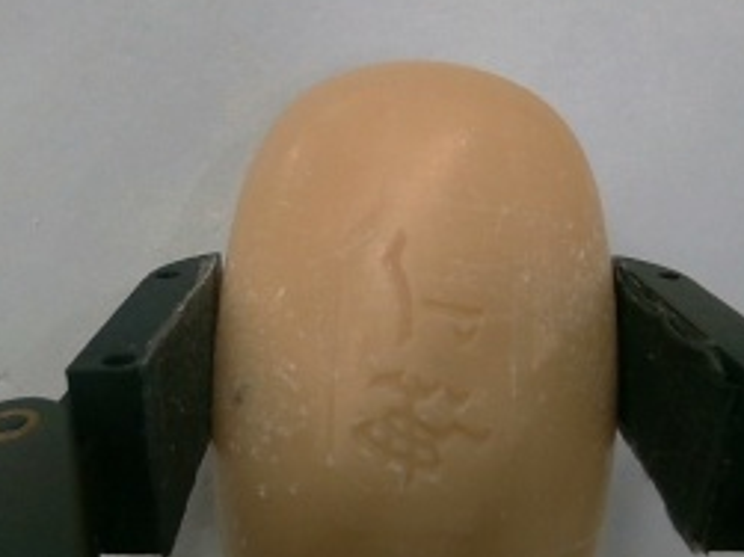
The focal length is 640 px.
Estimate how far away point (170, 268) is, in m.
0.102
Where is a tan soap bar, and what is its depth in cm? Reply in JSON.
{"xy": [416, 371], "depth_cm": 8.1}
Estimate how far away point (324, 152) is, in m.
0.091
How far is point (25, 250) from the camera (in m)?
0.111
